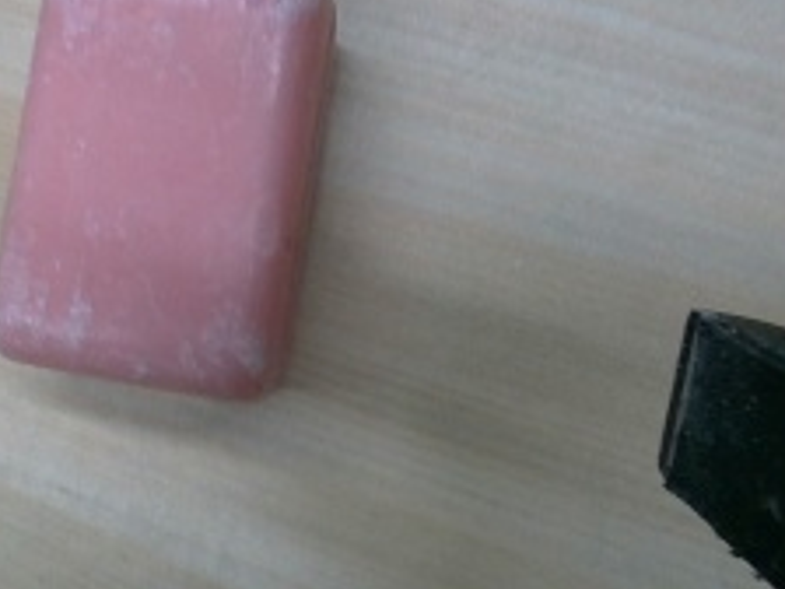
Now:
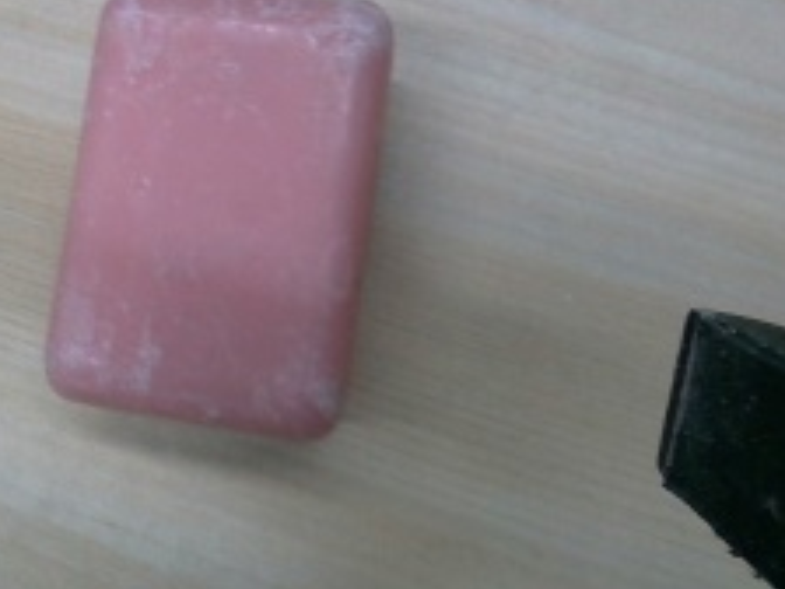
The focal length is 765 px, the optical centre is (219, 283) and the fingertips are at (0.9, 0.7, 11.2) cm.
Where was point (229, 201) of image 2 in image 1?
[159, 161]
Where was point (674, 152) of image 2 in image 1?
[629, 114]
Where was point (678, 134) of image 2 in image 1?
[633, 96]
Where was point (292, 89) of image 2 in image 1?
[221, 50]
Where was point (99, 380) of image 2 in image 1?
[34, 338]
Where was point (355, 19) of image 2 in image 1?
out of view
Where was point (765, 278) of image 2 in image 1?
[723, 243]
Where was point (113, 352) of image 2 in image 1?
[47, 310]
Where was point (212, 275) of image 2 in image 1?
[140, 233]
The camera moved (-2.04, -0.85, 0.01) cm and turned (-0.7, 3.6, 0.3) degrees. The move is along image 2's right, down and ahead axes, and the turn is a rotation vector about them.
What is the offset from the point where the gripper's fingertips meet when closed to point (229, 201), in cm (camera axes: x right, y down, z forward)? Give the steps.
Same point in image 1: (159, 161)
Lens distortion: small
With the camera's turn undone = (159, 161) rotated by (0.7, -3.6, -0.3) degrees = (109, 151)
Shift in x = 109 - 229 = -120 px
Pixels from centre = 109 - 219 = -110 px
Depth = (focal length * move right - pixels from centre * move ahead) / shift = (765 * (-2.04) - (-110) * 0.01) / (-120) = (-1560.6 - (-1.1)) / (-120) = -1559.5 / (-120) = 13.0 cm
Right of the camera = (x - centre x) * depth / focal length = (229 - 219) * 13.0 / 765 = 0.2 cm
Down from the camera = (y - centre y) * depth / focal length = (201 - 283) * 13.0 / 765 = -1.4 cm
From the fingertips = (right, down, depth) - fingertips = (0.2, -1.4, 13.0) - (0.9, 0.7, 11.2) = (-0.7, -2.1, 1.8) cm
Between the fingers? no
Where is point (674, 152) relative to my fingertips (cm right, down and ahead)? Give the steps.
Same point in image 1: (629, 114)
Lens distortion: small
With the camera's turn undone = (629, 114) rotated by (0.7, -3.6, -0.3) degrees = (569, 108)
Shift in x = 569 - 674 = -105 px
Pixels from centre = 569 - 219 = 350 px
Depth = (focal length * move right - pixels from centre * move ahead) / shift = (765 * (-2.04) - 350 * 0.01) / (-105) = (-1560.6 - 3.5) / (-105) = -1564.1 / (-105) = 14.9 cm
Right of the camera = (x - centre x) * depth / focal length = (674 - 219) * 14.9 / 765 = 8.9 cm
Down from the camera = (y - centre y) * depth / focal length = (152 - 283) * 14.9 / 765 = -2.6 cm
From the fingertips = (right, down, depth) - fingertips = (8.9, -2.6, 14.9) - (0.9, 0.7, 11.2) = (8.0, -3.3, 3.7) cm
Between the fingers? no
